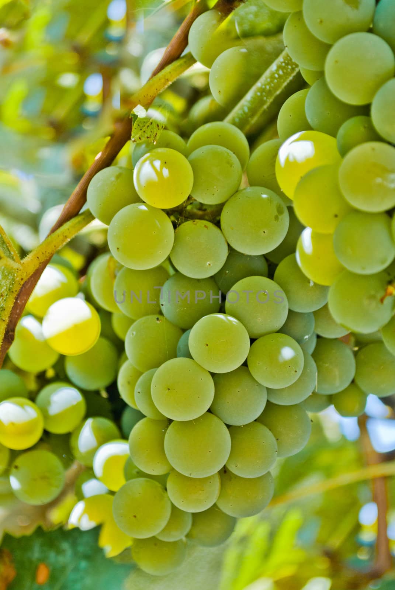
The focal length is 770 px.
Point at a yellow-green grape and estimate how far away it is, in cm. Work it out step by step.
Location: (321, 199)
Opposite edges: (319, 166), (322, 233)
Size in the image = √((322 − 319)² + (233 − 166)²) = 67 px
Real size ≈ 1.5 cm
Distance from the camera = focal length × real size / size in the image = 770 × 1.5 / 67 = 17.2 cm
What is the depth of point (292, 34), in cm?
18.7
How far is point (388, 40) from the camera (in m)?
0.174
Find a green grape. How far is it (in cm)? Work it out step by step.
Location: (357, 69)
Opposite edges: (336, 96), (380, 38)
Size in the image = √((380 − 336)² + (96 − 38)²) = 73 px
Real size ≈ 1.6 cm
Distance from the camera = focal length × real size / size in the image = 770 × 1.6 / 73 = 16.9 cm
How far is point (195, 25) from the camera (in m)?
0.217
